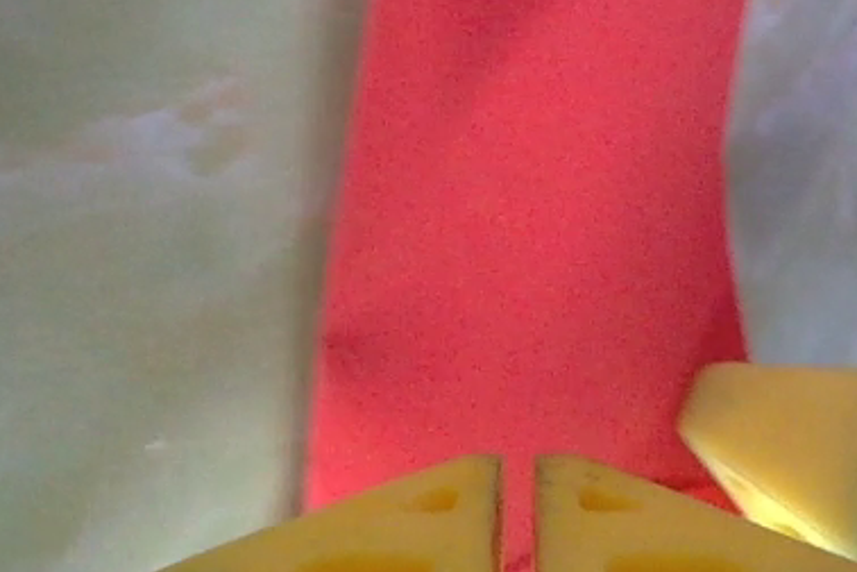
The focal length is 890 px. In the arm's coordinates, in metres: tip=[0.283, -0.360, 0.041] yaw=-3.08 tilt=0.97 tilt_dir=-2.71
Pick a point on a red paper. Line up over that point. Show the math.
Red paper: pixel (531, 293)
Where the gripper would land: (340, 371)
Gap right in the picture ≈ 0.036 m
Gap up in the picture ≈ 0.001 m
Picture right, in the arm's axes = (cos(yaw), sin(yaw)) = (cos(-3.08), sin(-3.08)) = (-0.998, -0.062)
Picture up, in the arm's axes = (-sin(yaw), cos(yaw)) = (0.062, -0.998)
Move = gap right × picture right + gap up × picture up = 0.036 × (-0.998, -0.062) + 0.001 × (0.062, -0.998) = (-0.036, -0.003) m
Target = tip + move = (0.283, -0.360) + (-0.036, -0.003) = (0.247, -0.363) m
Distance to move = √((-0.036)² + (-0.003)²) = 0.036 m
Lined up before the move (within 0.02 m)? 0.036 ≥ 0.02, so no
